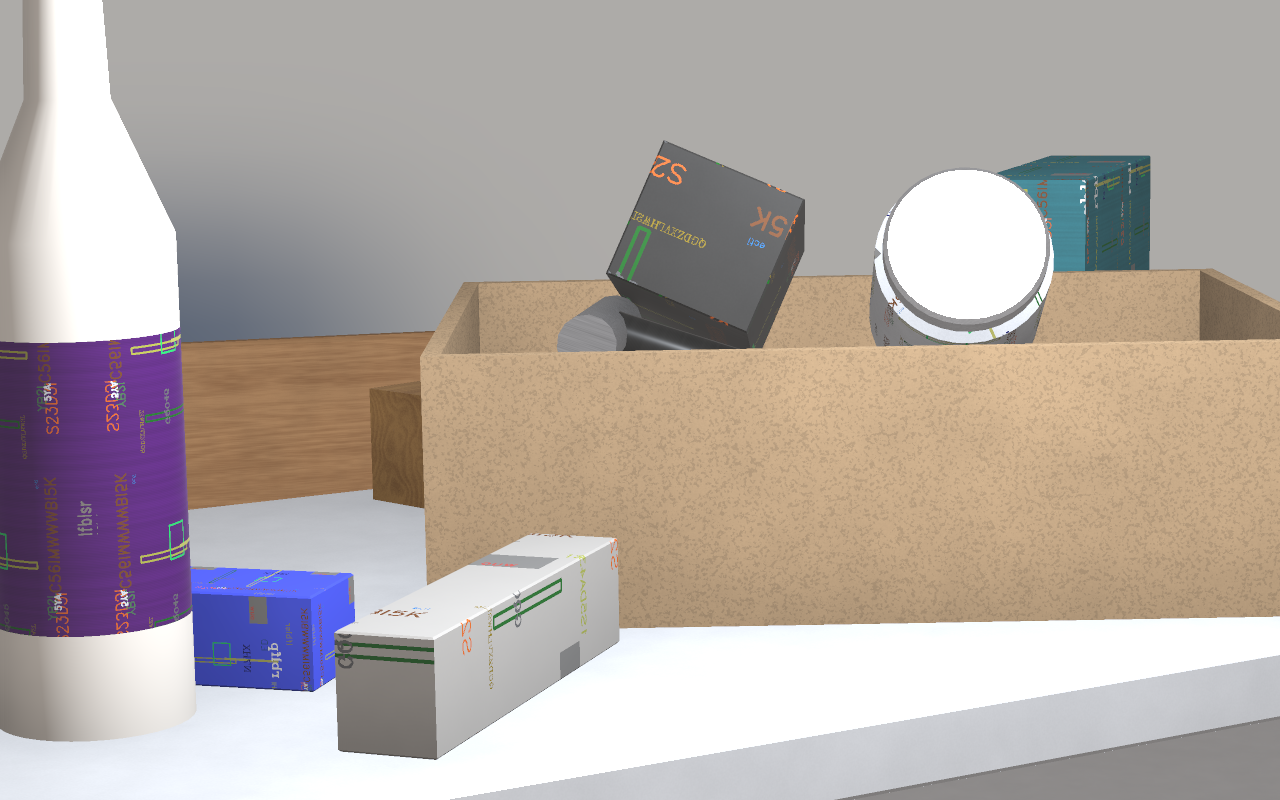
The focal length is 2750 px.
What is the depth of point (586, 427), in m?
1.180
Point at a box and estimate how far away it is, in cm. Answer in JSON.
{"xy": [709, 249], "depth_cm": 122.7}
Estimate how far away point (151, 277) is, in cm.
101.9
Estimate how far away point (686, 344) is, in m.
1.263
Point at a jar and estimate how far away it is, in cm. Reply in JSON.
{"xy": [961, 263], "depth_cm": 128.0}
